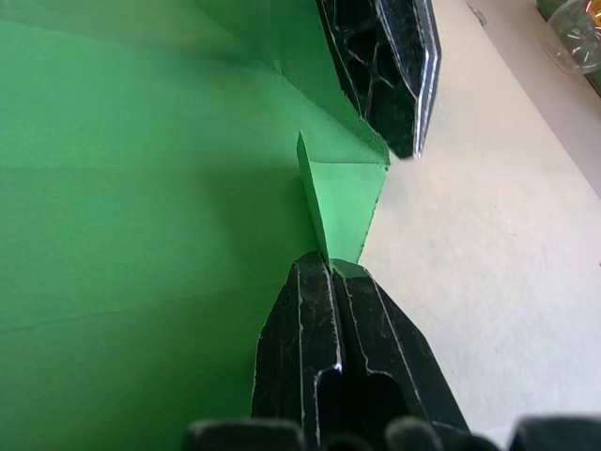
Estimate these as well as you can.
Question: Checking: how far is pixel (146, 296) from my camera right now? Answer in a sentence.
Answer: Seen from the camera, pixel (146, 296) lies at a depth of 0.088 meters.

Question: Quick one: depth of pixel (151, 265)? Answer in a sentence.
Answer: From the look of it, pixel (151, 265) is 0.092 meters from the camera.

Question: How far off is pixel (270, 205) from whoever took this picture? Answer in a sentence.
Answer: Pixel (270, 205) has a depth from the camera of 0.114 meters.

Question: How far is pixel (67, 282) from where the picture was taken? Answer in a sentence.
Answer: The depth of pixel (67, 282) is 0.083 meters.

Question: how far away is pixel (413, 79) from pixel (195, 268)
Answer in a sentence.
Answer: Pixel (195, 268) and pixel (413, 79) sit about 0.075 meters from each other.

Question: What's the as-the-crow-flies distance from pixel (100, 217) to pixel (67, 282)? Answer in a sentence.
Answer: The distance from pixel (100, 217) to pixel (67, 282) is 0.018 meters.

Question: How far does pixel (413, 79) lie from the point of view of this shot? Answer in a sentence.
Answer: In camera coordinates, pixel (413, 79) has a depth of 0.095 meters.

